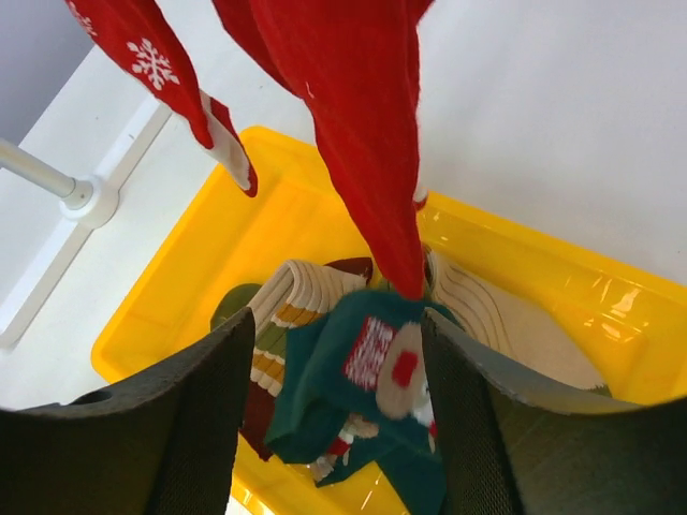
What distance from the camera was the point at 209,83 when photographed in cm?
50.8

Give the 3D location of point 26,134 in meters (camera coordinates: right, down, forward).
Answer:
(-0.484, -0.190, 0.637)

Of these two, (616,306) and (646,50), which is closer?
(616,306)

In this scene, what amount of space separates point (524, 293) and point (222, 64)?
1.425 feet

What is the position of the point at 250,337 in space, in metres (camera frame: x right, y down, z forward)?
(-0.030, 0.027, 0.141)

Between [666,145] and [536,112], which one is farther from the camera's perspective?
[536,112]

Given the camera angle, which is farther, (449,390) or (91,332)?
(91,332)

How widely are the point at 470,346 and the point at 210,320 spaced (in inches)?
11.33

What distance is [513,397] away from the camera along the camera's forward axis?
0.237 feet

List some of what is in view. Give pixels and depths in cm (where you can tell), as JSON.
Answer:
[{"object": "long red sock", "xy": [354, 141]}, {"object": "snowflake-printed red sock", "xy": [162, 64]}, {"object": "striped beige sock", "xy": [284, 306], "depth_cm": 30.3}, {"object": "dark teal sock", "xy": [354, 398], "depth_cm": 26.9}]

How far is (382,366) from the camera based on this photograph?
0.886 ft

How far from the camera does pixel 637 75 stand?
35.7cm

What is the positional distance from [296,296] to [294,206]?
13.0cm

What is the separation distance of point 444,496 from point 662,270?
0.222m

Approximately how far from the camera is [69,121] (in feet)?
1.840

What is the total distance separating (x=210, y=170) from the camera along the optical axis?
0.456 m

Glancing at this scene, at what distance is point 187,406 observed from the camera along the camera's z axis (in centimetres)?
8.3

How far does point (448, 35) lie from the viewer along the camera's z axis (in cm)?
43.0
